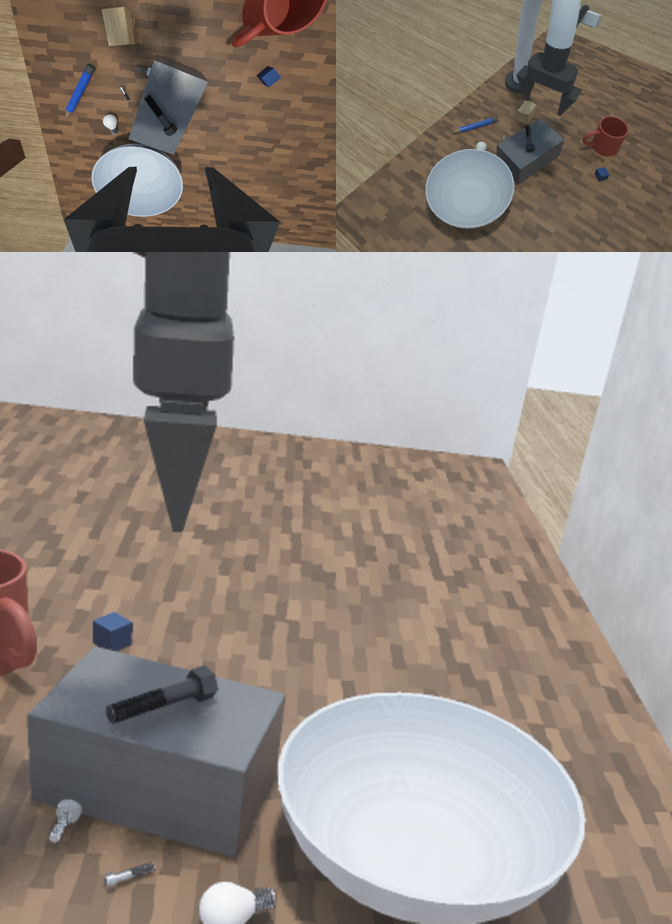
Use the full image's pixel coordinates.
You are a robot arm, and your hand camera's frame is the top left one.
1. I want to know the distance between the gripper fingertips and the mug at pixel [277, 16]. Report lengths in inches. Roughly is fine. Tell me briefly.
About 11 in from the mug at pixel [277, 16].
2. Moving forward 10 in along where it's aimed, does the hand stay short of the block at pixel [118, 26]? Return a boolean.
False
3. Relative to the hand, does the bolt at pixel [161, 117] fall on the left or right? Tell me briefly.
Left, as far as I can tell.
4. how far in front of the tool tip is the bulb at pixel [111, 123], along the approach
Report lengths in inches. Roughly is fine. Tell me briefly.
7 in forward.
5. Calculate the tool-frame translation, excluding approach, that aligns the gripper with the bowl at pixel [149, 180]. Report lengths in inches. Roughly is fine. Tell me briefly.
You'd go 2 in to the left and 7 in down.
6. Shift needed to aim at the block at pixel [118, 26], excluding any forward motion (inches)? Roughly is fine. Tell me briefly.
Shift 3 in to the left and 5 in up.
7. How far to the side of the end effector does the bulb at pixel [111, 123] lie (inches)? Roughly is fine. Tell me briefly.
Probably 4 in to the left.
